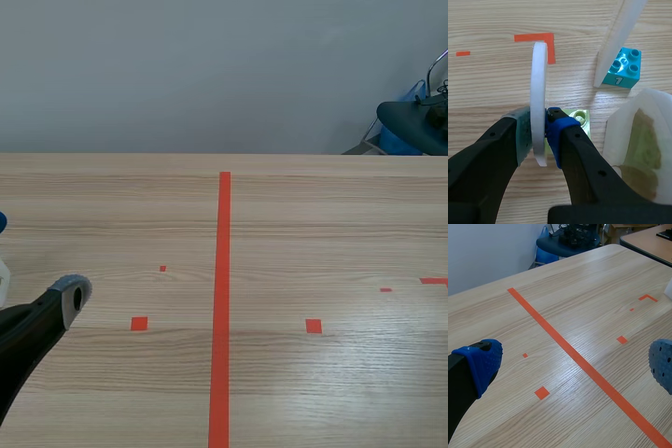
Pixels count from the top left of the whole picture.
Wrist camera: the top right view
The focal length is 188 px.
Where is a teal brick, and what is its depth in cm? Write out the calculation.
Position in the image: (623, 68)
Opposite edges: (619, 86), (627, 48)
Size in pixels = sqrt((627 - 619)^2 + (86 - 48)^2) = 39 px
Actual size: about 3.6 cm
Distance from the camera = focal length * actual size / size in pixels = 188 * 3.6 / 39 = 17.4 cm
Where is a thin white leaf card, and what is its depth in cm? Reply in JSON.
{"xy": [538, 75], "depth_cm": 8.6}
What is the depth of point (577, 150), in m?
0.07
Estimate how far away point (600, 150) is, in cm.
16.5
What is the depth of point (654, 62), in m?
0.20
